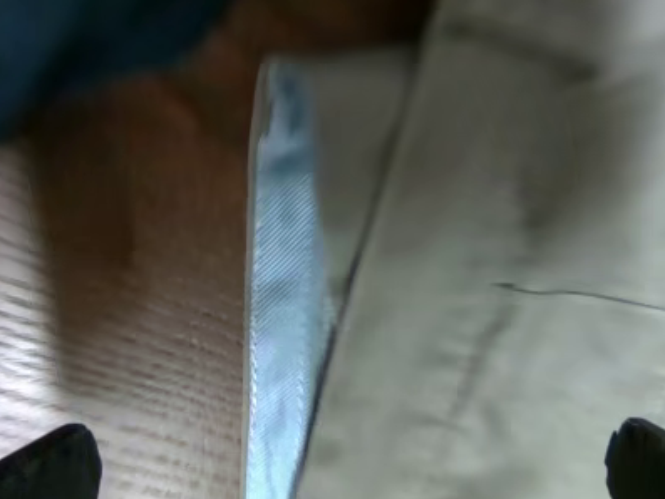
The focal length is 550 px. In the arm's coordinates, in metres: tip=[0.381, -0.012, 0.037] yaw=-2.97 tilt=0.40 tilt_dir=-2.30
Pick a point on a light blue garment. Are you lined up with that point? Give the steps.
Light blue garment: pixel (292, 318)
Spot straight below the gripper: (291, 350)
Gap right in the image ≈ 0.000 m
Gap up in the image ≈ 0.008 m
Image right, in the arm's axes = (cos(yaw), sin(yaw)) = (cos(-2.97), sin(-2.97)) = (-0.985, -0.171)
Image up, in the arm's axes = (-sin(yaw), cos(yaw)) = (0.171, -0.985)
Move = gap right × image right + gap up × image up = 0.000 × (-0.985, -0.171) + 0.008 × (0.171, -0.985) = (0.001, -0.008) m
New position = tip + move = (0.381, -0.012) + (0.001, -0.008) = (0.382, -0.020) m
Length of the move = √(0.001² + (-0.008)²) = 0.008 m
Lined up (within 0.02 m)? 0.008 < 0.02, so yes
